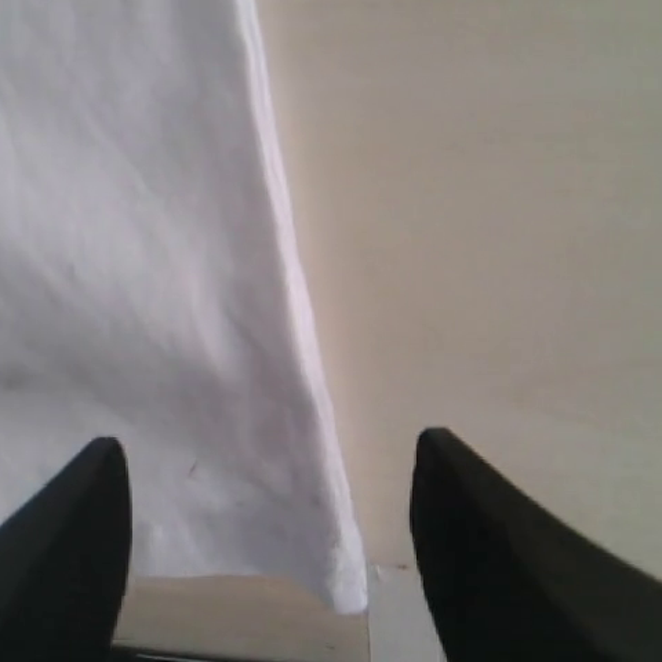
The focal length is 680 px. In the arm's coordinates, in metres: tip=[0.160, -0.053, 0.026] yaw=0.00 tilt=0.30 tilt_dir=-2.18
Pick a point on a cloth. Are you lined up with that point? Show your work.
Cloth: pixel (64, 262)
Going straight down, the gripper lands at: (300, 365)
Gap right in the picture ≈ -0.051 m
Gap up in the picture ≈ 0.021 m
Picture right, in the arm's axes = (cos(yaw), sin(yaw)) = (cos(0.00), sin(0.00)) = (1.000, 0.000)
Picture up, in the arm's axes = (-sin(yaw), cos(yaw)) = (0.000, 1.000)
Move = gap right × picture right + gap up × picture up = -0.051 × (1.000, 0.000) + 0.021 × (0.000, 1.000) = (-0.051, 0.021) m
Target = tip + move = (0.160, -0.053) + (-0.051, 0.021) = (0.109, -0.032) m
Distance to move = √((-0.051)² + 0.021²) = 0.055 m
Lined up (within 0.02 m)? 0.055 ≥ 0.02, so no
